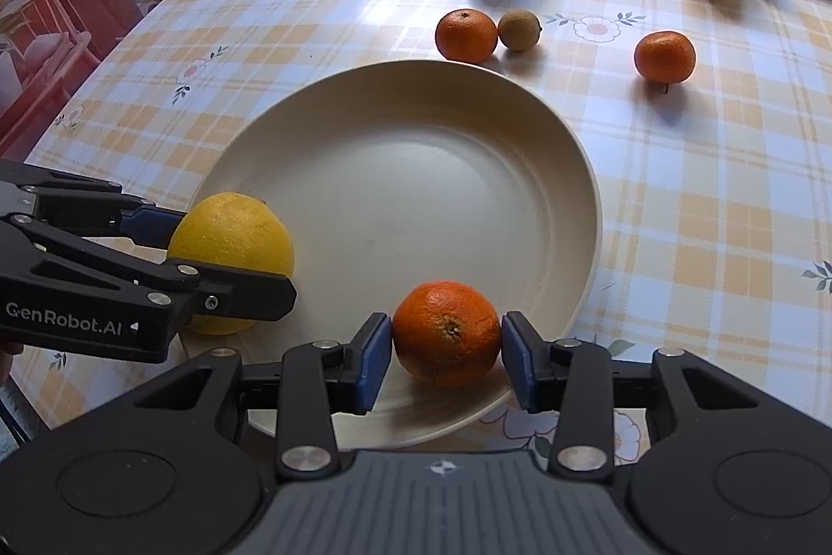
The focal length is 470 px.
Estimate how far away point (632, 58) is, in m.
0.264
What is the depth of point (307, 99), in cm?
25.1
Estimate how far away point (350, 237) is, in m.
0.223
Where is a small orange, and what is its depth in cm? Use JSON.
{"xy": [448, 341], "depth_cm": 13.4}
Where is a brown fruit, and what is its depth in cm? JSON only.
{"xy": [517, 26], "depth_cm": 26.7}
